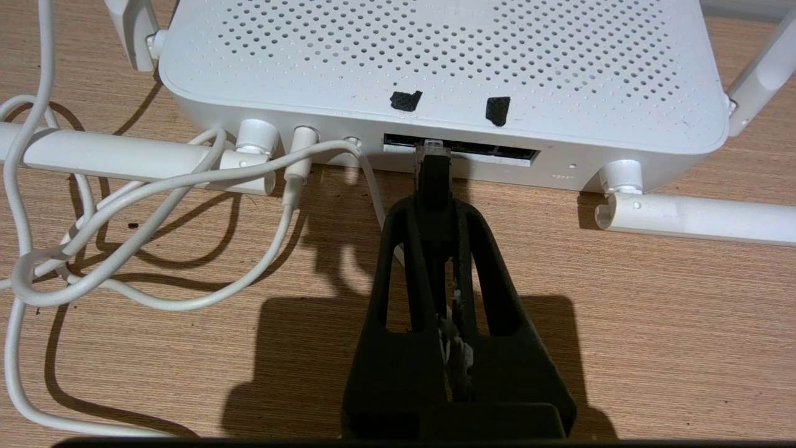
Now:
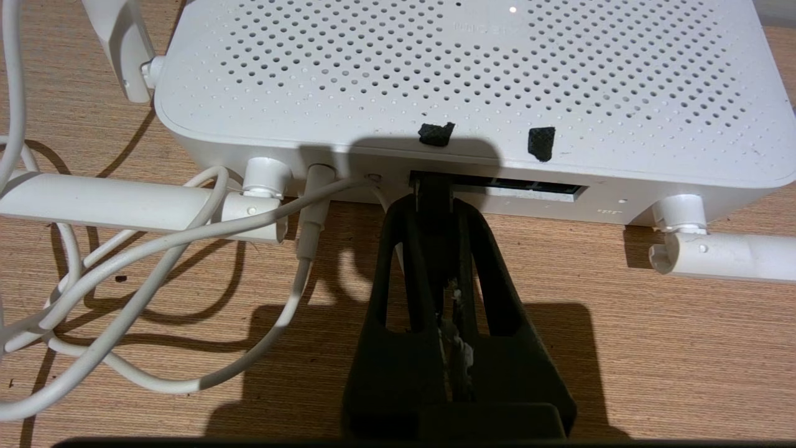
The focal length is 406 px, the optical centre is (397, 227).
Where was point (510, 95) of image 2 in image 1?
[473, 69]
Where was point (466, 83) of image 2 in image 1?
[434, 58]
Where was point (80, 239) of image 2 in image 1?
[94, 191]
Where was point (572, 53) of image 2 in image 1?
[530, 34]
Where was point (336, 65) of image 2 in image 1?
[320, 39]
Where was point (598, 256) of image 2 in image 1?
[559, 216]
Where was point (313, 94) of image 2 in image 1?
[299, 64]
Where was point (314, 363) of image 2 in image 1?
[297, 301]
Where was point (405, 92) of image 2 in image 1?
[380, 64]
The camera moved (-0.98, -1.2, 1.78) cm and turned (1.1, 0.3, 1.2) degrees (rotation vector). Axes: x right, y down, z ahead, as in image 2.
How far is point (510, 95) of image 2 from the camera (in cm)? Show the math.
Same point in image 1: (473, 69)
Lens distortion: small
With the camera's turn undone = (473, 69) rotated by (-1.1, -0.3, -1.2) degrees = (467, 77)
Shift in x = 467 - 510 = -43 px
Pixels from centre = 467 - 397 = 70 px
Depth = (focal length * move right - pixels from centre * move ahead) / shift = (406 * (-0.98) - 70 * 1.78) / (-43) = (-397.88 - 124.6) / (-43) = -522.48 / (-43) = 12.2 cm
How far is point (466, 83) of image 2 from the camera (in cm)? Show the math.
Same point in image 1: (434, 58)
Lens distortion: small
With the camera's turn undone = (434, 58) rotated by (-1.1, -0.3, -1.2) degrees = (428, 66)
Shift in x = 428 - 466 = -38 px
Pixels from centre = 428 - 397 = 31 px
Depth = (focal length * move right - pixels from centre * move ahead) / shift = (406 * (-0.98) - 31 * 1.78) / (-38) = (-397.88 - 55.18) / (-38) = -453.06 / (-38) = 11.9 cm
